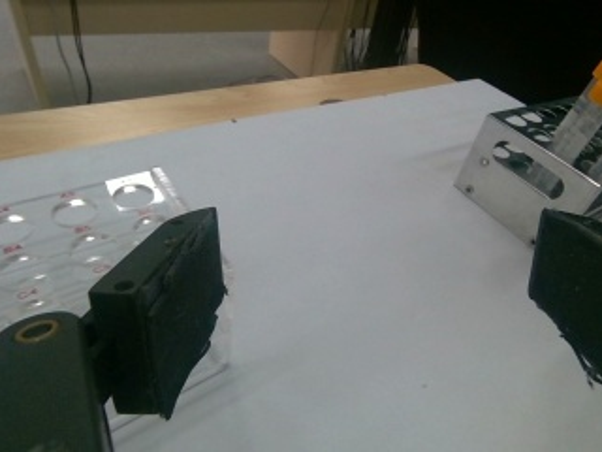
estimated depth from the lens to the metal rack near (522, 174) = 12.2 inches
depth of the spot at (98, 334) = 2.7 inches
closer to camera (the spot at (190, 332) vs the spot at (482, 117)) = the spot at (190, 332)
